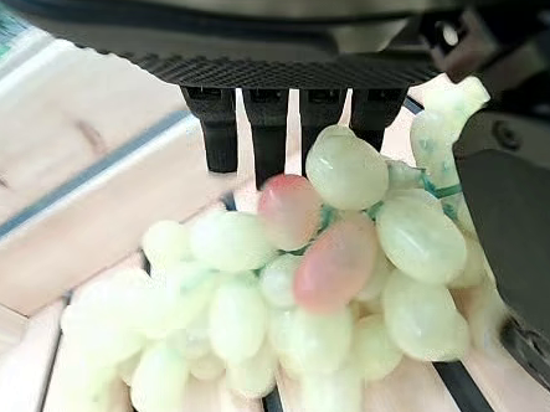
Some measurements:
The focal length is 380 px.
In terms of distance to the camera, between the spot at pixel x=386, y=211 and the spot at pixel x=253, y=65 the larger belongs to the spot at pixel x=386, y=211.
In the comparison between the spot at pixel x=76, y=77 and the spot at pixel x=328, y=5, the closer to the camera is the spot at pixel x=328, y=5.
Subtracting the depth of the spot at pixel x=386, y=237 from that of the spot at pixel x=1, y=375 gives 14.7 cm.
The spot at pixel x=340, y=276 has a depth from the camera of 10.7 cm.
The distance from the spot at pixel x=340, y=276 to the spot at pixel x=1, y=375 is 26.5 cm.
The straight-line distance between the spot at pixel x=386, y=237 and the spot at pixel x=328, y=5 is 7.3 cm.
